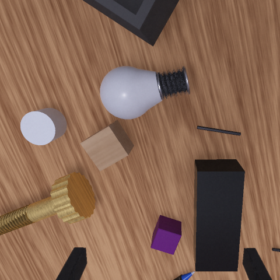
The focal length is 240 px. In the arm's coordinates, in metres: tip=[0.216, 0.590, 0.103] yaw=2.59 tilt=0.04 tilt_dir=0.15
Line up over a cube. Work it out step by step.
Cube: at (108, 146)
Where the gripper would land: (171, 162)
Gap right in the picture ≈ -0.057 m
Gap up in the picture ≈ 0.026 m
Picture right, in the arm's axes = (cos(yaw), sin(yaw)) = (cos(2.59), sin(2.59)) = (-0.852, 0.524)
Picture up, in the arm's axes = (-sin(yaw), cos(yaw)) = (-0.524, -0.852)
Move = gap right * picture right + gap up * picture up = -0.057 * (-0.852, 0.524) + 0.026 * (-0.524, -0.852) = (0.035, -0.052) m
Goal = tip + move = (0.216, 0.590) + (0.035, -0.052) = (0.251, 0.538) m
Length of the move = sqrt(0.035^2 + (-0.052)^2) = 0.063 m
Lined up to begin with (within 0.02 m)? 0.063 >= 0.02, so no
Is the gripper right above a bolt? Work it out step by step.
Bolt: at (65, 201)
Where the gripper would land: (171, 162)
Gap right in the picture ≈ -0.096 m
Gap up in the picture ≈ -0.024 m
Picture right, in the arm's axes = (cos(yaw), sin(yaw)) = (cos(2.59), sin(2.59)) = (-0.852, 0.524)
Picture up, in the arm's axes = (-sin(yaw), cos(yaw)) = (-0.524, -0.852)
Move = gap right * picture right + gap up * picture up = -0.096 * (-0.852, 0.524) + (-0.024) * (-0.524, -0.852) = (0.094, -0.030) m
Goal = tip + move = (0.216, 0.590) + (0.094, -0.030) = (0.310, 0.560) m
Length of the move = sqrt(0.094^2 + (-0.030)^2) = 0.099 m
Lined up (within 0.02 m)? 0.099 >= 0.02, so no
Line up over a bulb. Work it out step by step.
Bulb: at (139, 90)
Where the gripper would land: (171, 162)
Gap right in the picture ≈ -0.027 m
Gap up in the picture ≈ 0.078 m
Picture right, in the arm's axes = (cos(yaw), sin(yaw)) = (cos(2.59), sin(2.59)) = (-0.852, 0.524)
Picture up, in the arm's axes = (-sin(yaw), cos(yaw)) = (-0.524, -0.852)
Move = gap right * picture right + gap up * picture up = -0.027 * (-0.852, 0.524) + 0.078 * (-0.524, -0.852) = (-0.018, -0.081) m
Goal = tip + move = (0.216, 0.590) + (-0.018, -0.081) = (0.198, 0.509) m
Length of the move = sqrt((-0.018)^2 + (-0.081)^2) = 0.083 m
Lined up to begin with (within 0.02 m)? 0.083 >= 0.02, so no
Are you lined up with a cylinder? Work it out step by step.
Cylinder: at (43, 126)
Where the gripper would land: (171, 162)
Gap right in the picture ≈ -0.119 m
Gap up in the picture ≈ 0.042 m
Picture right, in the arm's axes = (cos(yaw), sin(yaw)) = (cos(2.59), sin(2.59)) = (-0.852, 0.524)
Picture up, in the arm's axes = (-sin(yaw), cos(yaw)) = (-0.524, -0.852)
Move = gap right * picture right + gap up * picture up = -0.119 * (-0.852, 0.524) + 0.042 * (-0.524, -0.852) = (0.079, -0.098) m
Goal = tip + move = (0.216, 0.590) + (0.079, -0.098) = (0.295, 0.492) m
Length of the move = sqrt(0.079^2 + (-0.098)^2) = 0.126 m
Lined up (within 0.02 m)? 0.126 >= 0.02, so no
